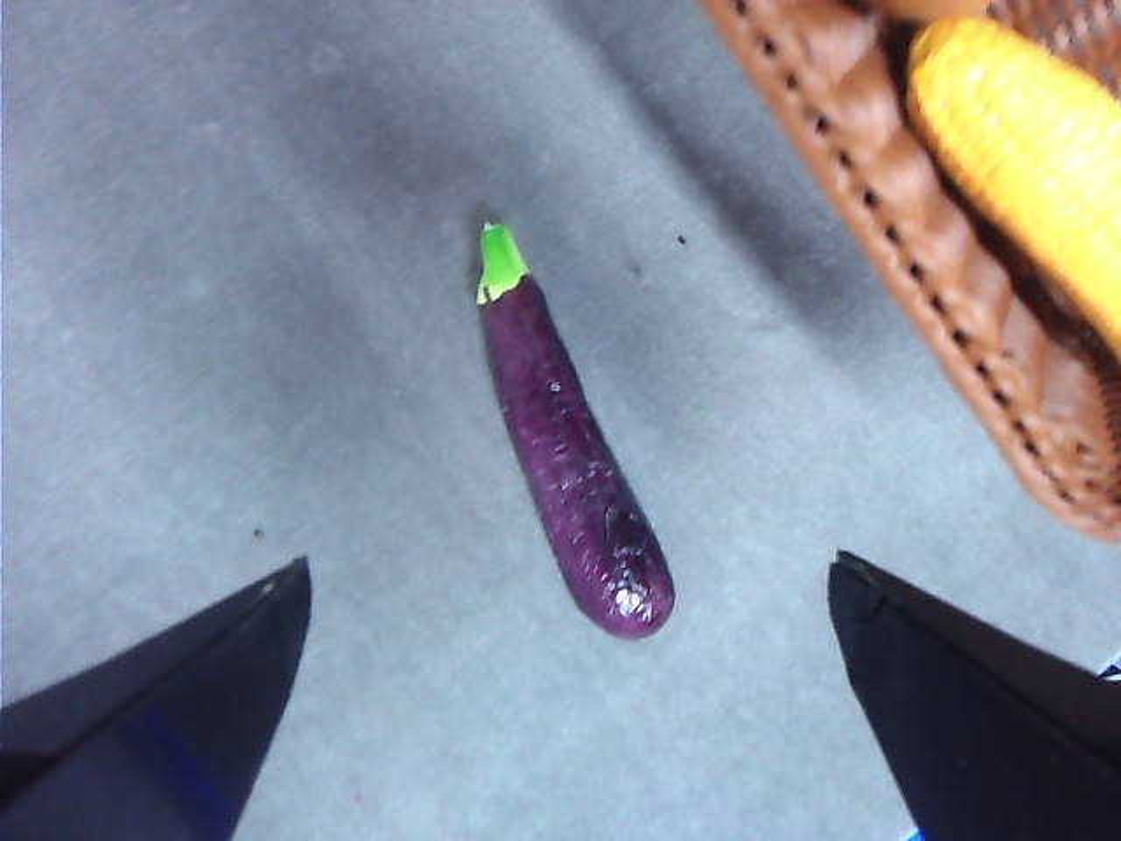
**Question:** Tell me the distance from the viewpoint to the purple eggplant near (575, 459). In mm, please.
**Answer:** 307

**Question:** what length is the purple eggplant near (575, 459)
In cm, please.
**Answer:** 15.8

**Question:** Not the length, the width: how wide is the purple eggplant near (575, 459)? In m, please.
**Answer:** 0.034

